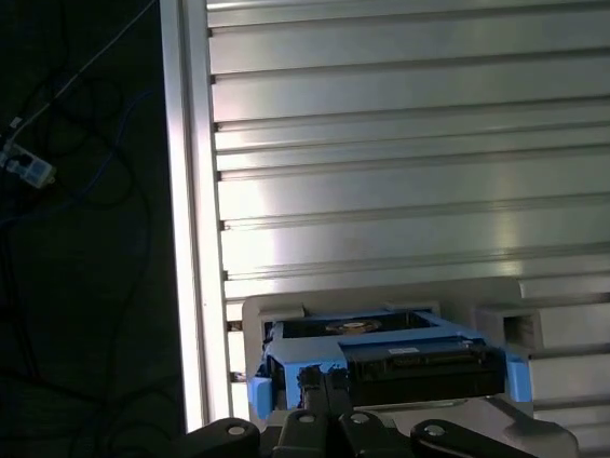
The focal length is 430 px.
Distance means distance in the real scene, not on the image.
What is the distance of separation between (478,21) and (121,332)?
3.546 feet

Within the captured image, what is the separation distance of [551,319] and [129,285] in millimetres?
1028

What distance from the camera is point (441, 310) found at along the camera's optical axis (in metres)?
0.33

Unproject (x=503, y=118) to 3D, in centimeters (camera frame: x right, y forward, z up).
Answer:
(16.0, 34.9, 8.9)

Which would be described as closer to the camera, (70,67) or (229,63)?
(229,63)

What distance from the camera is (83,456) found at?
109.1cm

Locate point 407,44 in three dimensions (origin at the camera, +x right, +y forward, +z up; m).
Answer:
(0.083, 0.350, 0.150)

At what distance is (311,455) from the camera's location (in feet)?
0.30

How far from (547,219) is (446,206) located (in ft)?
0.27

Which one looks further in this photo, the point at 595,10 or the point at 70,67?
the point at 70,67

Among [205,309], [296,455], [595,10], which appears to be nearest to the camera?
[296,455]

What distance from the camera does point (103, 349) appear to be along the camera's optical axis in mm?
1106

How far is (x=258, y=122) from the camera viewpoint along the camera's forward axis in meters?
0.34

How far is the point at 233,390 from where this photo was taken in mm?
327

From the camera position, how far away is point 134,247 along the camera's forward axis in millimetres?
1129

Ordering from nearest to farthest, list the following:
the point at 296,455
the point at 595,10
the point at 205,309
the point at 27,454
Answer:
the point at 296,455
the point at 205,309
the point at 595,10
the point at 27,454

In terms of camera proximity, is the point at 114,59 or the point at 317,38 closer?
the point at 317,38

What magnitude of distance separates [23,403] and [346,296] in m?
1.16

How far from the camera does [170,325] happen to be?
3.669 feet

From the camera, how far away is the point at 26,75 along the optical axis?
1.15 meters

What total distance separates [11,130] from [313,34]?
1128 mm

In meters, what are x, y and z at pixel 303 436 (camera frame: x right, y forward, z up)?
(0.000, 0.101, -0.050)

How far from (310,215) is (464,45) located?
18.8 cm
